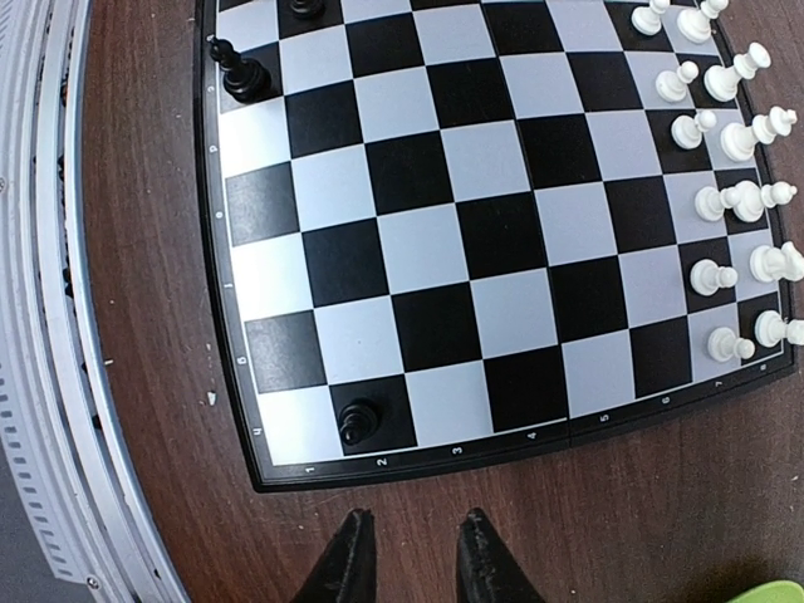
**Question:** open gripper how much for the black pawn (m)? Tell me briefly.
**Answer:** 0.015 m or so.

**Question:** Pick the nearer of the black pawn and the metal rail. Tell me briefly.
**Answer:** Should be the black pawn.

